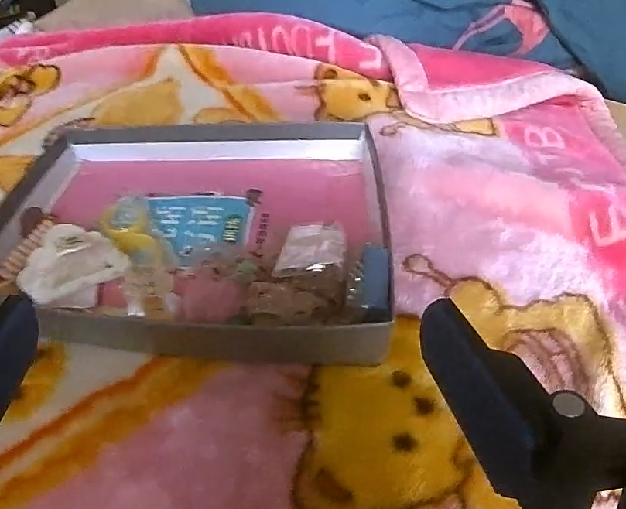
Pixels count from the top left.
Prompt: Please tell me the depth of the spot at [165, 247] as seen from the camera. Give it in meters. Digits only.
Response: 0.341

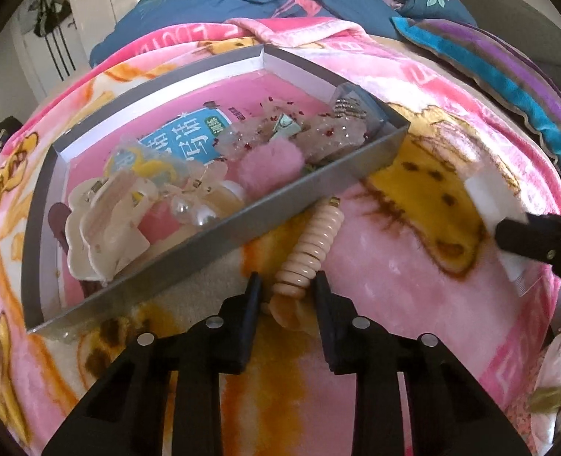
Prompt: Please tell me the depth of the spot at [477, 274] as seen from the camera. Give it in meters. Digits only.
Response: 0.111

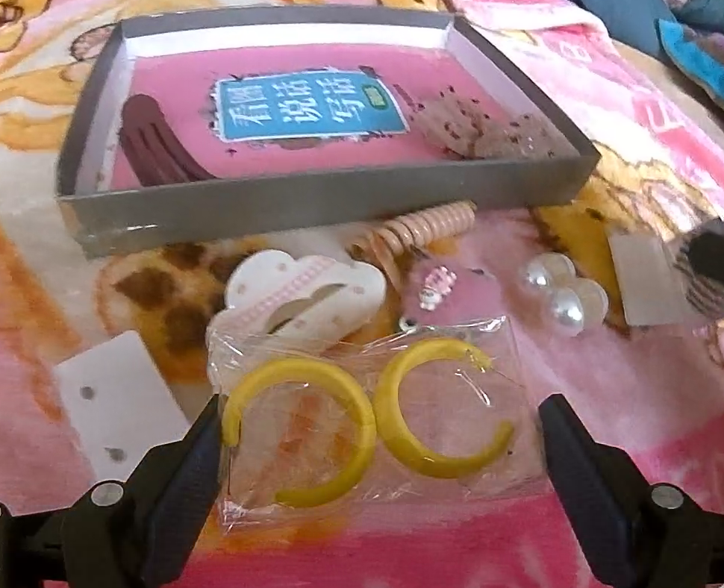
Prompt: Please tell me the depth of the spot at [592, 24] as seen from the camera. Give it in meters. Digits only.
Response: 0.499

